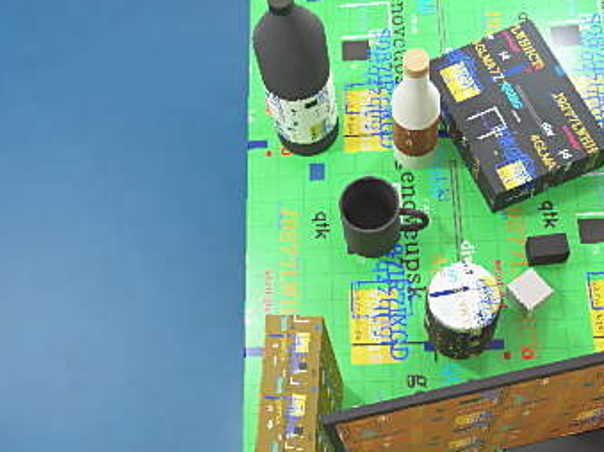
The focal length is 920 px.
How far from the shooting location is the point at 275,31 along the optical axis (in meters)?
1.040

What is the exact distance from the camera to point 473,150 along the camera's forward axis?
1191 mm

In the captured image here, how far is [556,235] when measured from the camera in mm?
1163

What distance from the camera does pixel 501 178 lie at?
3.844 feet

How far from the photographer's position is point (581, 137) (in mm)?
1181

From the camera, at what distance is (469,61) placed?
1241 mm

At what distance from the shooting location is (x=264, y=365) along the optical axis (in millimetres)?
879

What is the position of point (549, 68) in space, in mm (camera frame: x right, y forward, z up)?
(327, 1223, 209)

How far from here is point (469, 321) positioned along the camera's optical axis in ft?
3.409

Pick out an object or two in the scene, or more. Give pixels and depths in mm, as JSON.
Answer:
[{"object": "mug", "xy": [373, 212], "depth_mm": 1236}, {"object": "bottle", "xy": [416, 113], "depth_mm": 1120}, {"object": "jar", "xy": [462, 310], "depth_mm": 1045}, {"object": "box", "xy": [296, 438], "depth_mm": 851}]

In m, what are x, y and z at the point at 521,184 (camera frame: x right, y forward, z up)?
(0.275, 1.167, 0.053)
